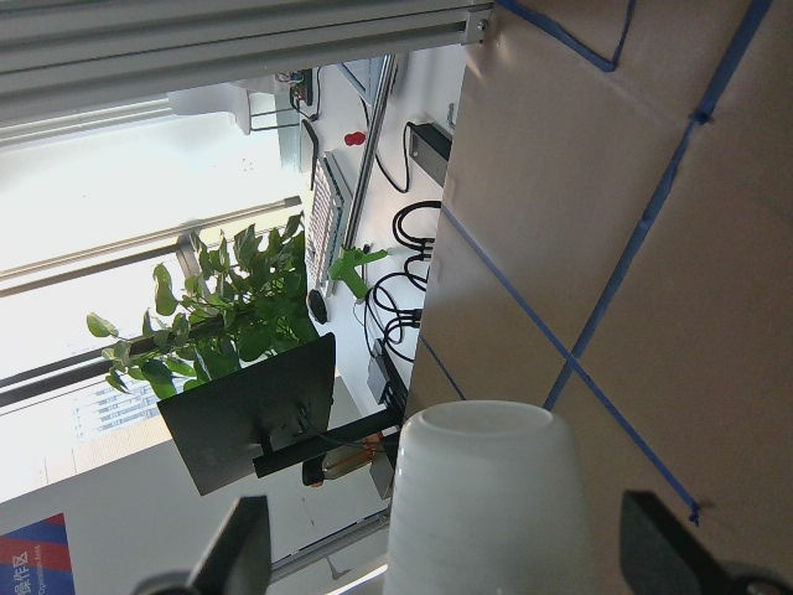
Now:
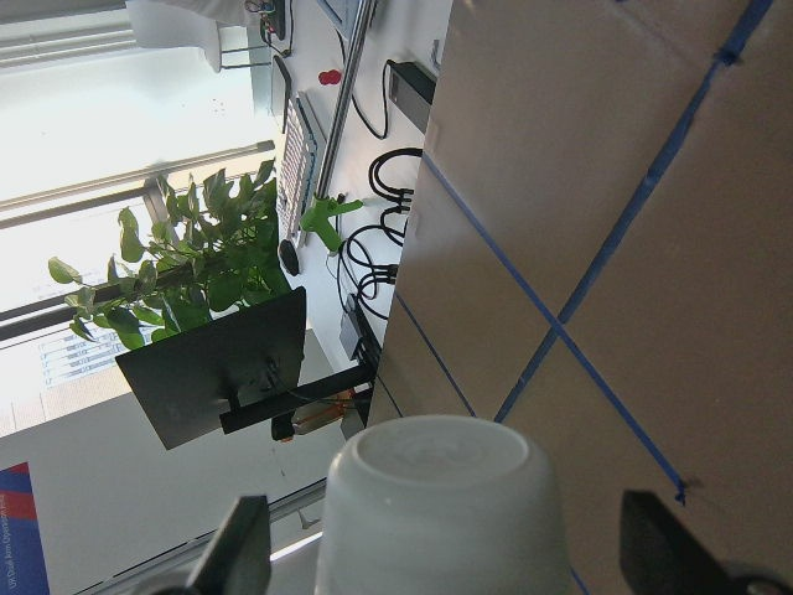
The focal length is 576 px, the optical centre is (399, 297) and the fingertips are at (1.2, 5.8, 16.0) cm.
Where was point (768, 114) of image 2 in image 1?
[739, 165]
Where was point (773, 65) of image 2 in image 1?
[739, 123]
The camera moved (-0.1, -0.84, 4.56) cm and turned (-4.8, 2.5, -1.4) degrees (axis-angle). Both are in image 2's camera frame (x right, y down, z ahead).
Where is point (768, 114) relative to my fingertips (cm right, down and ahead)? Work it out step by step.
In image 1: (739, 165)
Lens distortion: small
Without the rotation = (739, 165) rotated by (4.8, -2.5, 1.4) degrees = (717, 125)
Parallax in x = 717 − 768 = -51 px
Pixels from centre = 717 − 399 = 318 px
Depth = (focal length × move right − pixels from centre × move ahead) / parallax = (576 × (-0.1) − 318 × 4.56) / (-51) = (-57.6 − 1450.08) / (-51) = -1507.68 / (-51) = 29.6 cm
Right of the camera = (x − centre x) × depth / focal length = (768 − 399) × 29.6 / 576 = 19.0 cm
Down from the camera = (y − centre y) × depth / focal length = (114 − 297) × 29.6 / 576 = -9.4 cm
From the fingertips = (right, down, depth) − fingertips = (19.0, -9.4, 29.6) − (1.2, 5.8, 16.0) = (17.8, -15.2, 13.6) cm
Would the fingertips close on that exact spot? no
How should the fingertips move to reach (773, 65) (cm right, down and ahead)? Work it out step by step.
In image 1: (739, 123)
Lens distortion: small
Without the rotation = (739, 123) rotated by (4.8, -2.5, 1.4) degrees = (720, 82)
Parallax in x = 720 − 773 = -53 px
Pixels from centre = 720 − 399 = 321 px
Depth = (focal length × move right − pixels from centre × move ahead) / parallax = (576 × (-0.1) − 321 × 4.56) / (-53) = (-57.6 − 1463.76) / (-53) = -1521.36 / (-53) = 28.7 cm
Right of the camera ≈ 18.8 cm
Down from the camera ≈ -11.7 cm
From the fingertips = (right, down, depth) − fingertips = (18.8, -11.7, 28.7) − (1.2, 5.8, 16.0) = (17.6, -17.5, 12.7) cm
Would the fingertips close on that exact spot? no
